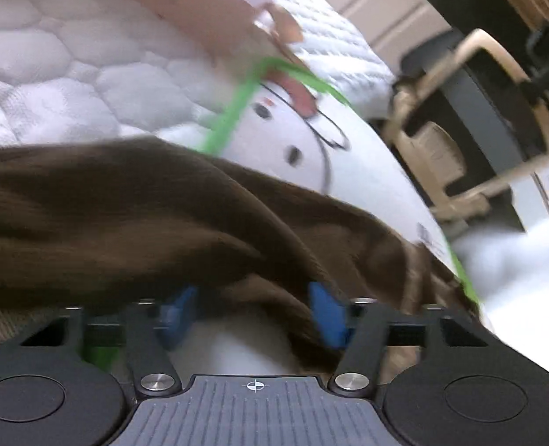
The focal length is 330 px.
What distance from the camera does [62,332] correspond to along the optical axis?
0.252 feet

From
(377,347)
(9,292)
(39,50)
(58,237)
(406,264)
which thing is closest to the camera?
(377,347)

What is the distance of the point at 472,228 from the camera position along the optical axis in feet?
5.732

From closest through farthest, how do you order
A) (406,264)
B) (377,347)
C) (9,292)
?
(377,347) < (9,292) < (406,264)

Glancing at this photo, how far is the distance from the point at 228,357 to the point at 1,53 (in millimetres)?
241

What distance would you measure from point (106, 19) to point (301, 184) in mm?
232

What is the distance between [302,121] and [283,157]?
2.66 inches

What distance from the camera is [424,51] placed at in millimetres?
844

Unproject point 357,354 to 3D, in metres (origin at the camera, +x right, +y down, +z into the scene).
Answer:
(0.020, 0.032, 0.074)

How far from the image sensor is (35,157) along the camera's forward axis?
120 mm

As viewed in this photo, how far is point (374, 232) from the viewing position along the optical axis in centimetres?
26.7

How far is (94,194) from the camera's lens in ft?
0.442

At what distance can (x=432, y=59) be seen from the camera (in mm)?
841

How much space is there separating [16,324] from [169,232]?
0.273 feet

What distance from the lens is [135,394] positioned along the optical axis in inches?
2.30

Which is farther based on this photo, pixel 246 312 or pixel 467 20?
pixel 467 20

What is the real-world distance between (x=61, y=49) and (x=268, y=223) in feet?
0.650

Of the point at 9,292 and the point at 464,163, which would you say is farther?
the point at 464,163

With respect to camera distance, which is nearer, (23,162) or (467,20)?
(23,162)

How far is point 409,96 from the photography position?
3.157ft

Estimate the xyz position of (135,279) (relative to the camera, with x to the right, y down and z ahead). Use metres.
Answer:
(-0.057, 0.024, 0.127)

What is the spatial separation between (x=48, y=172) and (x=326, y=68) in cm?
53.1

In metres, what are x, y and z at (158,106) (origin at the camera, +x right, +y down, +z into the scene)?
(-0.084, -0.084, 0.220)
